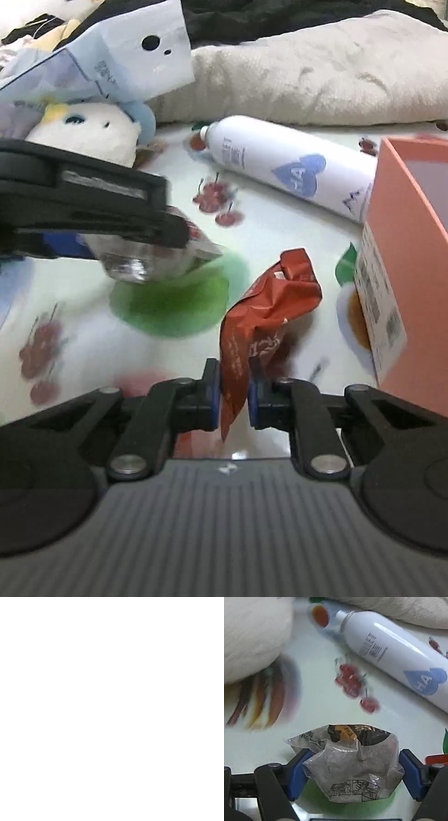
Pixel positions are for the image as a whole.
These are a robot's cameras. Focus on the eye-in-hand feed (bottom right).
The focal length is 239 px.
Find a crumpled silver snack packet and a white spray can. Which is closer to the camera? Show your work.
Crumpled silver snack packet: pixel (350, 749), depth ≈ 13.6 cm
White spray can: pixel (414, 667), depth ≈ 27.3 cm
Depths: 13.6 < 27.3
Closer to the camera: crumpled silver snack packet
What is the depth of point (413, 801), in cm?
21.3
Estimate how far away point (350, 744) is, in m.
0.14
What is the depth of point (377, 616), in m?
0.28
